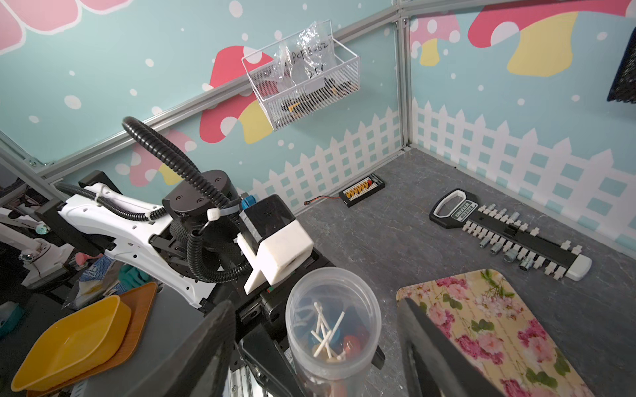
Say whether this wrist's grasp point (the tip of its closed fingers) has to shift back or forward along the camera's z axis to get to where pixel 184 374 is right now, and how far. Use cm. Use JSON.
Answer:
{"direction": "back", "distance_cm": 3.3}

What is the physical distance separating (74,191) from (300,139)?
551 mm

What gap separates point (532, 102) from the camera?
1.624ft

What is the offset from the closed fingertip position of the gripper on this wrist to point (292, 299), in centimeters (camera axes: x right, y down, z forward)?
(-1.3, 1.0, 3.9)

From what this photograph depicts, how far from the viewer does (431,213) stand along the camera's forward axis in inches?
24.02

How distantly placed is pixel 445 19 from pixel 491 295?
2.073 ft

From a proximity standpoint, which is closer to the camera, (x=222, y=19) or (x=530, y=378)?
(x=530, y=378)

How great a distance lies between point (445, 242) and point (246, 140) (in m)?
0.607

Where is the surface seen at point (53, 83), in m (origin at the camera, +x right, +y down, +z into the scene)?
(-0.552, -0.216, 0.471)

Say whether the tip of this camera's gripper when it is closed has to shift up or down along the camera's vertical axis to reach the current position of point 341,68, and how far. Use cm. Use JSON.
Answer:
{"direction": "up", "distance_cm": 33.3}

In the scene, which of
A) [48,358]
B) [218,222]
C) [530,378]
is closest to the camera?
[218,222]

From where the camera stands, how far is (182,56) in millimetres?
532

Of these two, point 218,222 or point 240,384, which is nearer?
point 218,222

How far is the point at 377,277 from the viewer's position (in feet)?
1.777

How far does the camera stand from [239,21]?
0.542 m

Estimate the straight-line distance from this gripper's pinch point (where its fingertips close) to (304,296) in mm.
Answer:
43

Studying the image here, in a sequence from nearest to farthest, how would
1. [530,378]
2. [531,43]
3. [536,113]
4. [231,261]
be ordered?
[231,261], [530,378], [531,43], [536,113]

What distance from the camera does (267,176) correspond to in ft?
2.521

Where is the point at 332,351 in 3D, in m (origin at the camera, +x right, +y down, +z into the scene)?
(0.011, 0.081, 0.121)

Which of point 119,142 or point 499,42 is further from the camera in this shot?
point 119,142

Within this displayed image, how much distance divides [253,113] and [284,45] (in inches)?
7.41

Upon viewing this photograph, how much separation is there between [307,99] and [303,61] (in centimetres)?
12.0

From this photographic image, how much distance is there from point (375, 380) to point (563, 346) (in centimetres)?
31.3

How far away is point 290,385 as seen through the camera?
0.152 metres

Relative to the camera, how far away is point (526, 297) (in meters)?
0.425

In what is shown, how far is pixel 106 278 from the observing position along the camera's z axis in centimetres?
78.1

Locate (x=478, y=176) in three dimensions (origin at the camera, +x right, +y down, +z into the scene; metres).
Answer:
(0.512, -0.045, 0.688)
